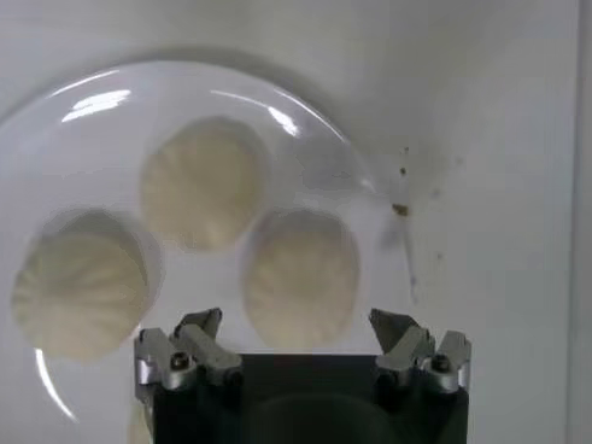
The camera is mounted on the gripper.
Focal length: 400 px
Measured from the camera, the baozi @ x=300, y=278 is 27.7 centimetres away.
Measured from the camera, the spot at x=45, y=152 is 24.4 centimetres away.
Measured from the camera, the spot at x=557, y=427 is 31.8 centimetres away.
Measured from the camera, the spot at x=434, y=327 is 29.9 centimetres away.
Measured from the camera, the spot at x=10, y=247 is 24.4 centimetres away.
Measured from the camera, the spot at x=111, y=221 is 25.6 centimetres away.
